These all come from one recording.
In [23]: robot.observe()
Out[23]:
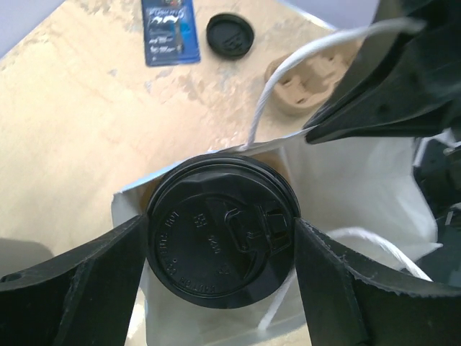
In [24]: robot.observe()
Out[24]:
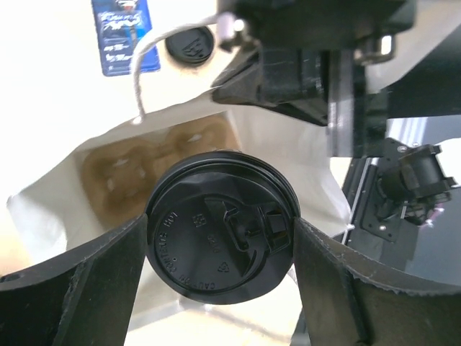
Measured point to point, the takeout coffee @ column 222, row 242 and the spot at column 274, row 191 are 39 mm apart.
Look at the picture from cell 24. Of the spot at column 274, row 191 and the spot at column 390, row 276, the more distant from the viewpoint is the spot at column 274, row 191.
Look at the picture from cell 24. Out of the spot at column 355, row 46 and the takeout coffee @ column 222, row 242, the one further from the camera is the takeout coffee @ column 222, row 242.
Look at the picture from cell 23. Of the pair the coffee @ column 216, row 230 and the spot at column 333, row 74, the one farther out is the spot at column 333, row 74.
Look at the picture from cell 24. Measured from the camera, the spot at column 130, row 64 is 511 mm away.
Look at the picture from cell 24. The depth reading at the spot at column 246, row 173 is 143 mm.
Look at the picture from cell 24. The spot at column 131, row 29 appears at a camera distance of 526 mm.
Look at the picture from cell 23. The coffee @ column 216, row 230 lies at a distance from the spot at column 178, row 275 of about 34 mm.
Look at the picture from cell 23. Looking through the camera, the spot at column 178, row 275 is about 154 mm away.
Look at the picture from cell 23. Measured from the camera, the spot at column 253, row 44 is 564 mm away.
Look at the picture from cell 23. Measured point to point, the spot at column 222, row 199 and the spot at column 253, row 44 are 505 mm apart.
